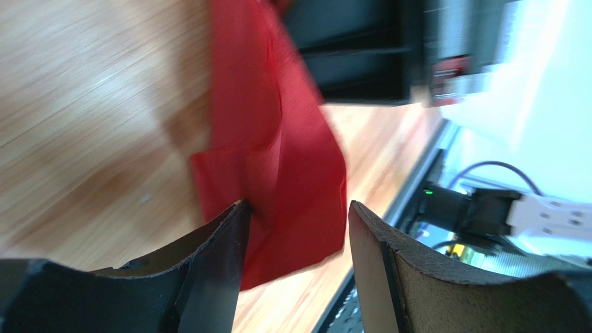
### How far should you strafe to line up with the red sheet at pixel column 272, row 162?
11 millimeters left

